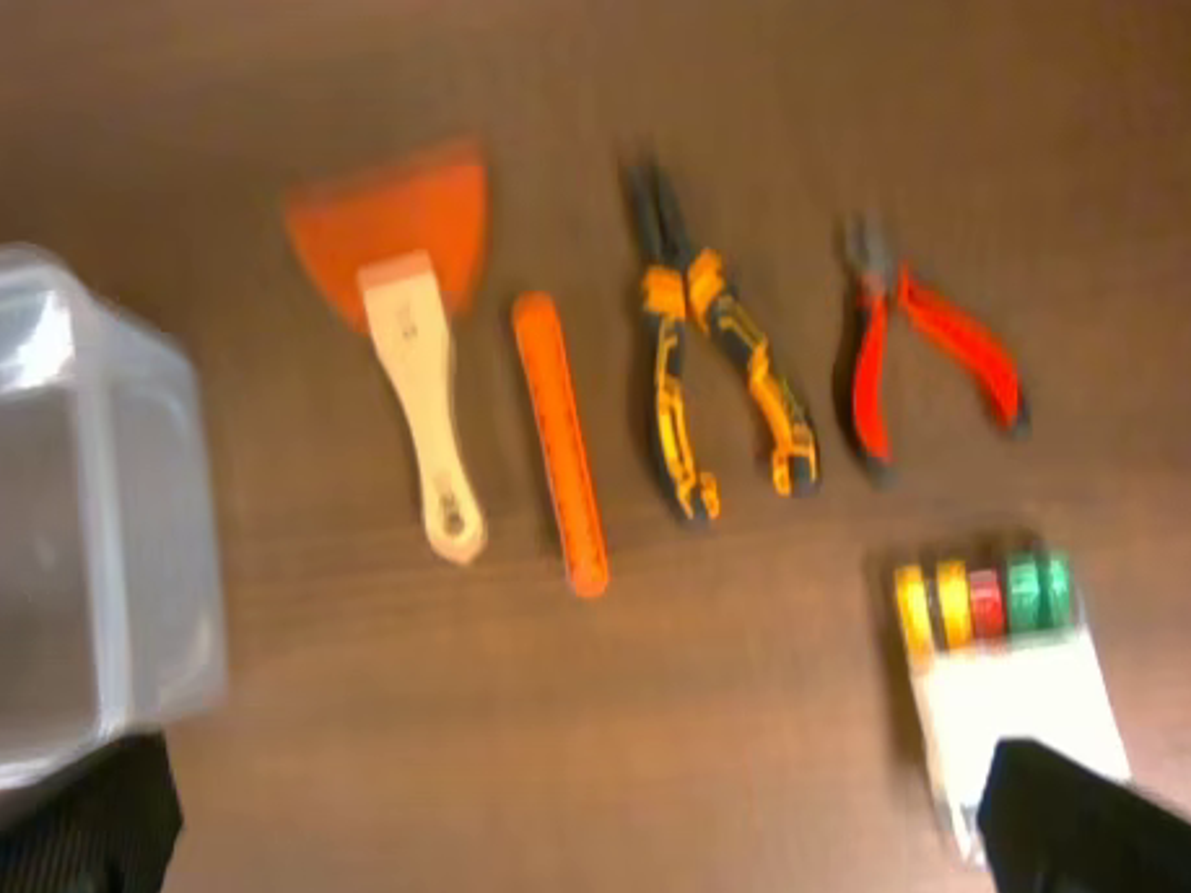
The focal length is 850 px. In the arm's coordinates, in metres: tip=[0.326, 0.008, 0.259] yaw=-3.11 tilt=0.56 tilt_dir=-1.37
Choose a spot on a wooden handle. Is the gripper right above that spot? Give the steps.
Wooden handle: at (400, 281)
Where the gripper would land: (638, 624)
Offset right in the picture: about -0.103 m
Offset up in the picture: about 0.148 m
Picture right, in the arm's axes = (cos(yaw), sin(yaw)) = (cos(-3.11), sin(-3.11)) = (-1.000, -0.032)
Picture up, in the arm's axes = (-sin(yaw), cos(yaw)) = (0.032, -1.000)
Move = offset right * picture right + offset up * picture up = -0.103 * (-1.000, -0.032) + 0.148 * (0.032, -1.000) = (0.108, -0.145) m
New position = tip + move = (0.326, 0.008) + (0.108, -0.145) = (0.434, -0.137) m
Distance to move = sqrt(0.108^2 + (-0.145)^2) = 0.181 m
Lined up (within 0.02 m)? 0.181 >= 0.02, so no
